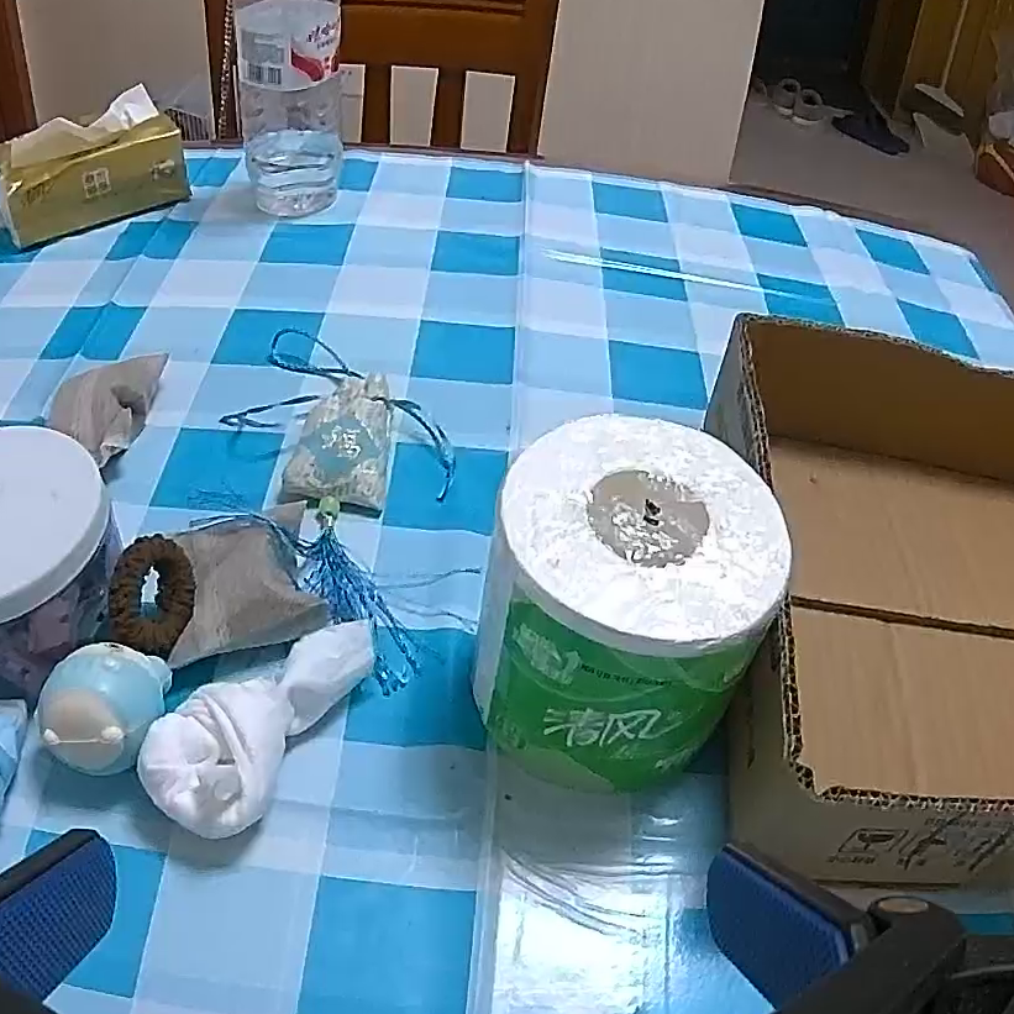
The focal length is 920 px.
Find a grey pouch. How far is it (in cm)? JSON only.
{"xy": [250, 602], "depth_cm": 35.1}
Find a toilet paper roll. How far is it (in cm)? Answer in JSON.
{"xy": [641, 546], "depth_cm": 27.5}
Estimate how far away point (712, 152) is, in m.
1.924
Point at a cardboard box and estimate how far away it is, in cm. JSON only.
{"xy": [998, 679], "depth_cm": 35.2}
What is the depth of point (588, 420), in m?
0.311
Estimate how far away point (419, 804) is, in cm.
32.8
